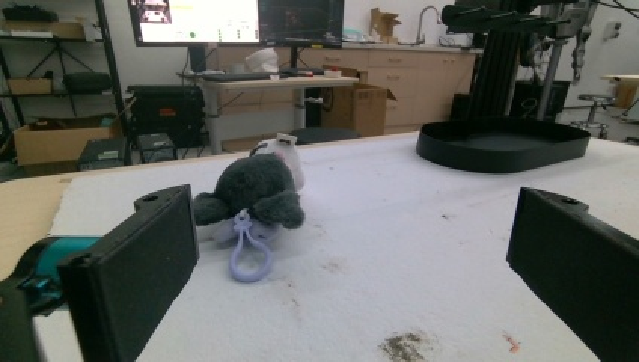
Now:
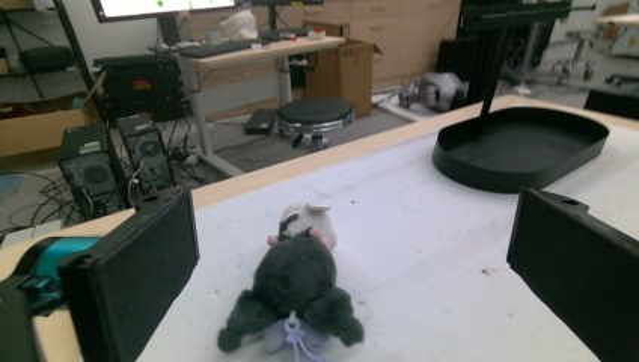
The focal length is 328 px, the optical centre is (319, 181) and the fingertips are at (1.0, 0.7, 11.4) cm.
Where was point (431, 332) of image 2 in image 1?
[379, 248]
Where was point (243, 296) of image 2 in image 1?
[202, 194]
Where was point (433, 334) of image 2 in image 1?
[380, 248]
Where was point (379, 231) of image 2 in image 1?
[349, 186]
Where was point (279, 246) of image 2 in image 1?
[243, 158]
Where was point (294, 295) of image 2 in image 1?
[247, 190]
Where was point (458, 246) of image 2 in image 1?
[424, 200]
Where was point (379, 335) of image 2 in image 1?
[327, 246]
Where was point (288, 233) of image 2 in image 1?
[255, 154]
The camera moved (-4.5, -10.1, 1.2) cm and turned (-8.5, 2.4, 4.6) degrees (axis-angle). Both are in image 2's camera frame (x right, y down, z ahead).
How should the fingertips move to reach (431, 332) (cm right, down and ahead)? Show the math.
Same point in image 1: (379, 248)
Lens distortion: small
Corrected for the turn = (379, 248) rotated by (8.5, -2.4, -4.6) degrees = (367, 194)
Shift in y = 194 - 332 = -138 px
Pixels from centre = 194 - 181 = 13 px
Depth = (focal length * move down - pixels from centre * move ahead) / shift = (328 * (-10.1) - 13 * 1.2) / (-138) = (-3312.8 - 15.6) / (-138) = -3328.4 / (-138) = 24.1 cm
Right of the camera = (x - centre x) * depth / focal length = (431 - 319) * 24.1 / 328 = 8.2 cm
Down from the camera = (y - centre y) * depth / focal length = (332 - 181) * 24.1 / 328 = 11.1 cm
From the fingertips = (right, down, depth) - fingertips = (8.2, 11.1, 24.1) - (1.0, 0.7, 11.4) = (7.2, 10.4, 12.7) cm
Is that point where the fingertips would close? no
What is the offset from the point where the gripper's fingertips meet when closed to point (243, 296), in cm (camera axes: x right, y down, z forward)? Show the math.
Same point in image 1: (202, 194)
Lens distortion: small
Corrected for the turn = (202, 194) rotated by (8.5, -2.4, -4.6) degrees = (185, 155)
Shift in y = 155 - 296 = -141 px
Pixels from centre = 155 - 181 = -26 px
Depth = (focal length * move down - pixels from centre * move ahead) / shift = (328 * (-10.1) - (-26) * 1.2) / (-141) = (-3312.8 - (-31.2)) / (-141) = -3281.6 / (-141) = 23.3 cm
Right of the camera = (x - centre x) * depth / focal length = (243 - 319) * 23.3 / 328 = -5.4 cm
Down from the camera = (y - centre y) * depth / focal length = (296 - 181) * 23.3 / 328 = 8.2 cm
From the fingertips = (right, down, depth) - fingertips = (-5.4, 8.2, 23.3) - (1.0, 0.7, 11.4) = (-6.4, 7.5, 11.9) cm
Is that point where the fingertips would close? no
